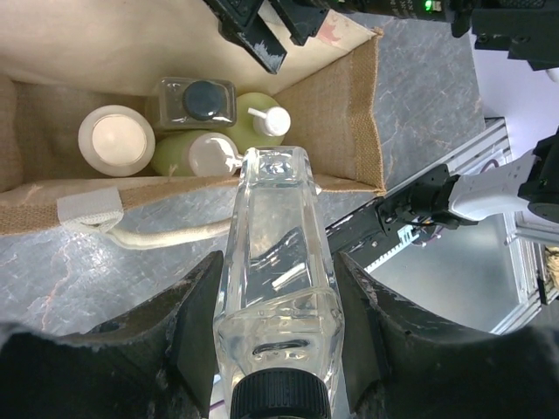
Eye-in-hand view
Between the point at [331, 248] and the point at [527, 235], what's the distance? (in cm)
A straight line from the point at [331, 248] to the point at [527, 235] would be 57.9 cm long.
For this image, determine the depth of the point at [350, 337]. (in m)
The estimated depth of the point at [350, 337] from the camera is 0.101 m.
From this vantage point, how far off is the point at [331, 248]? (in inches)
The point at [331, 248] has a depth from the camera of 24.5 in.
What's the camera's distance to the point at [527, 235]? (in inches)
The camera is separated from the point at [527, 235] by 33.6 in.
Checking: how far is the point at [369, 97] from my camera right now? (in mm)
Along the camera's viewing axis, the point at [369, 97] is 311 mm out.
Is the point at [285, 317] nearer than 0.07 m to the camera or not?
no
